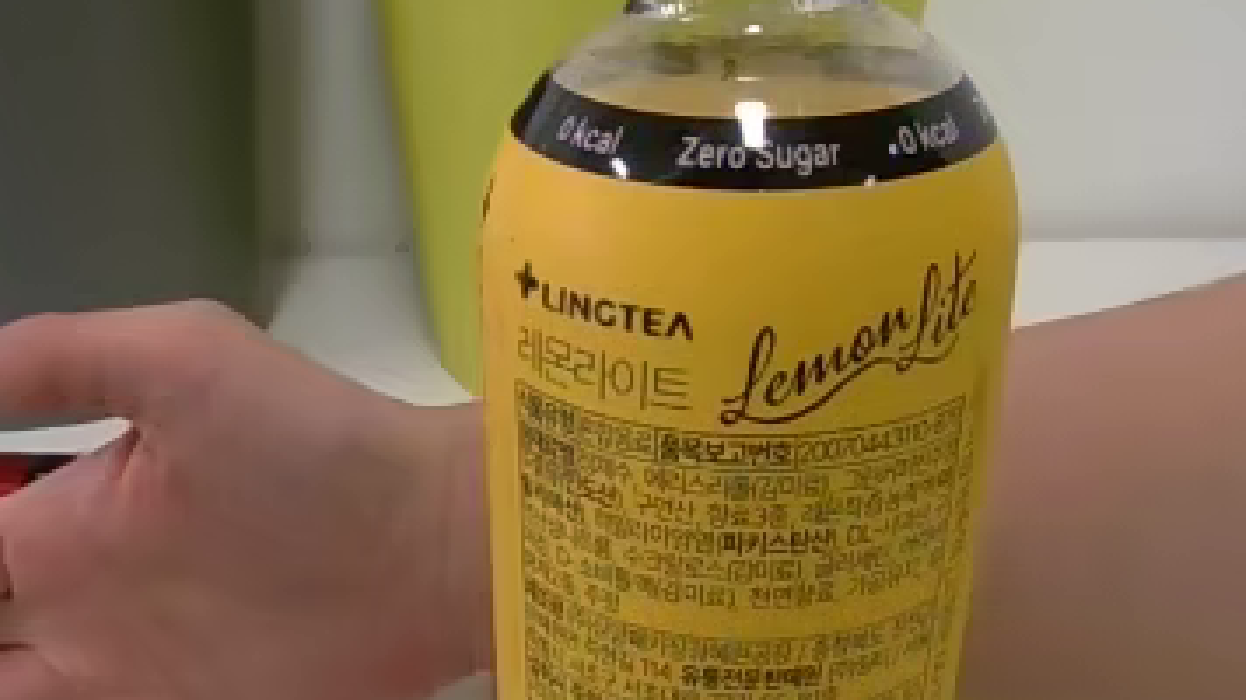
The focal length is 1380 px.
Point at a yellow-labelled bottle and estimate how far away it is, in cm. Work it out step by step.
Location: (750, 544)
Opposite edges: (488, 442), (988, 442)
Apparent size = 988 - 488 = 500 px
Physical size ~ 5.8 cm
Depth = focal length * physical size / apparent size = 1380 * 5.8 / 500 = 16.0 cm
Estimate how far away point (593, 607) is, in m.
0.162
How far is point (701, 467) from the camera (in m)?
0.146
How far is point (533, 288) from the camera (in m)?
0.148
